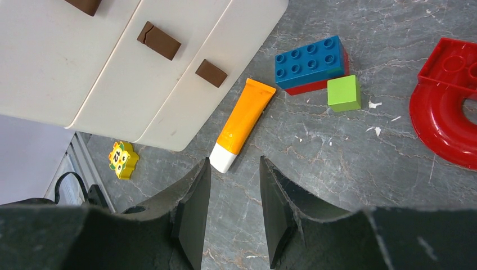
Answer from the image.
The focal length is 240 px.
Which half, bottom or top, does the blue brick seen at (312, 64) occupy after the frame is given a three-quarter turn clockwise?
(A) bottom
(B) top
(B)
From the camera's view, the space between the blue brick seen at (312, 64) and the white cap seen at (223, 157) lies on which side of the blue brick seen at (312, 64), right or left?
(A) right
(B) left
(B)
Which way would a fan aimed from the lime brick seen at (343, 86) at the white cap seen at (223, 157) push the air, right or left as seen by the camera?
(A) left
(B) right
(A)
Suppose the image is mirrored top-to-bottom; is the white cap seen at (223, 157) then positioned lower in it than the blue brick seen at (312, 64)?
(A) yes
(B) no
(B)
